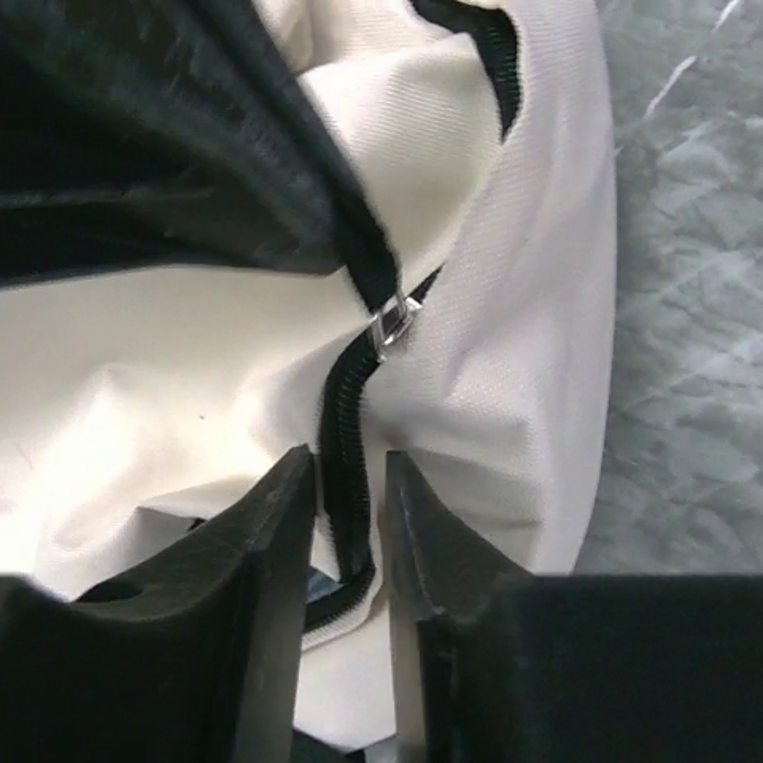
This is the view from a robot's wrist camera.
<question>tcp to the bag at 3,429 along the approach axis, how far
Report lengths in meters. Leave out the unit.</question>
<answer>0.051</answer>
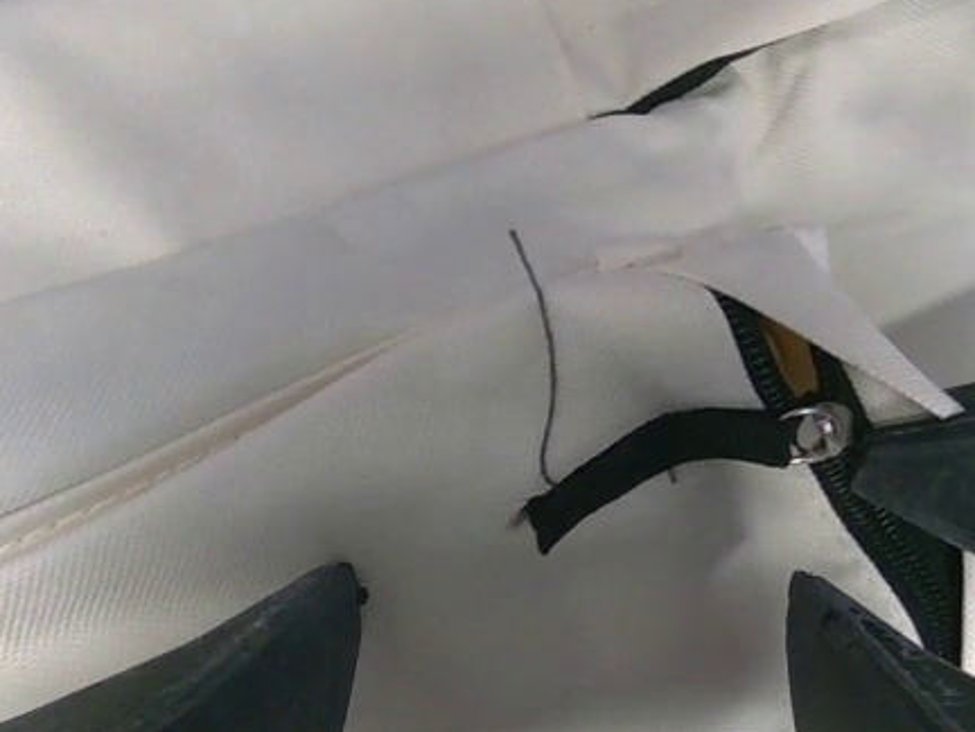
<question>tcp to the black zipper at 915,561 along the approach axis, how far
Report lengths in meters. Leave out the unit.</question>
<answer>0.018</answer>
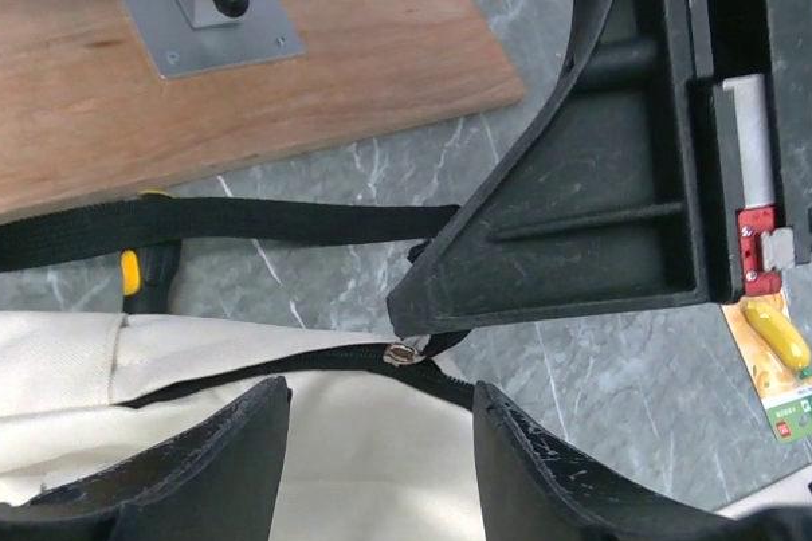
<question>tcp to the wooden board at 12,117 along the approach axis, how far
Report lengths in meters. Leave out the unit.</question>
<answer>0.201</answer>
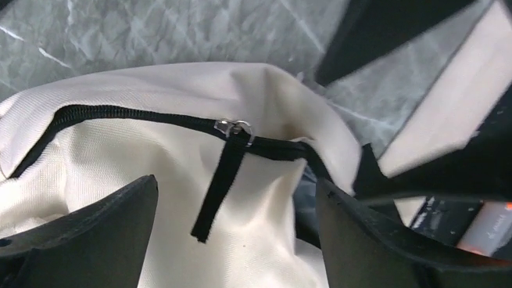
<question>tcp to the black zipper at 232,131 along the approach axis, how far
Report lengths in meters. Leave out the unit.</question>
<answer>0.022</answer>
